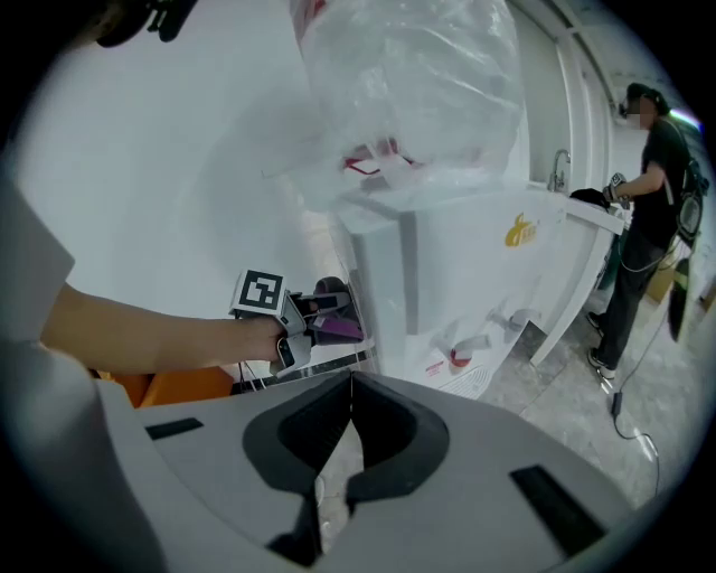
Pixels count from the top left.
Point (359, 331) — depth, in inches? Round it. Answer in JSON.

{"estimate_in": 13}

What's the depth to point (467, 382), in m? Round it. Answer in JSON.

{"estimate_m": 0.30}

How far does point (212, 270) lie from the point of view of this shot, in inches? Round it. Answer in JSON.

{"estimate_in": 18}

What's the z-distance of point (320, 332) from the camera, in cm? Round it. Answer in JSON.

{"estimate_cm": 30}

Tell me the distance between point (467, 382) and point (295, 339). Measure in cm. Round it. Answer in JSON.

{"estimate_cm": 36}

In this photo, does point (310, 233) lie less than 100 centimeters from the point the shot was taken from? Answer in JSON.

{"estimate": true}

